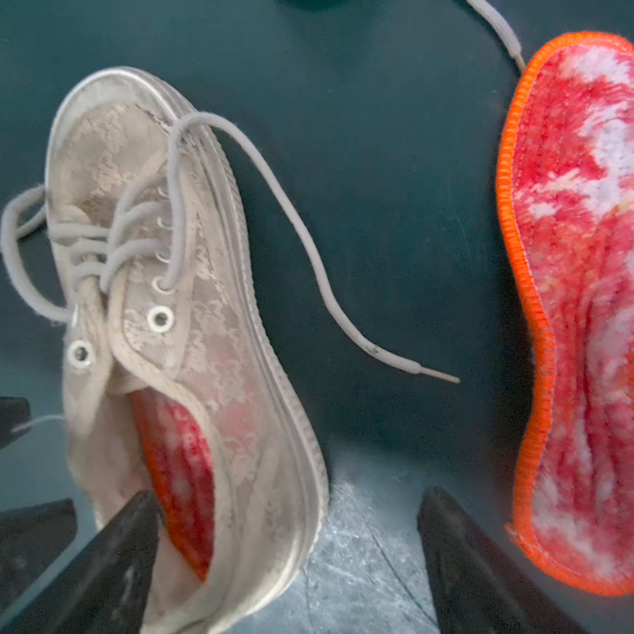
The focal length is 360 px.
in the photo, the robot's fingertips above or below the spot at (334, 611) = above
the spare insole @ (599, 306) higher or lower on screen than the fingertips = higher
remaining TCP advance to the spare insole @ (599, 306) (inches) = 3
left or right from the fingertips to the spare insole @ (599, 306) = right
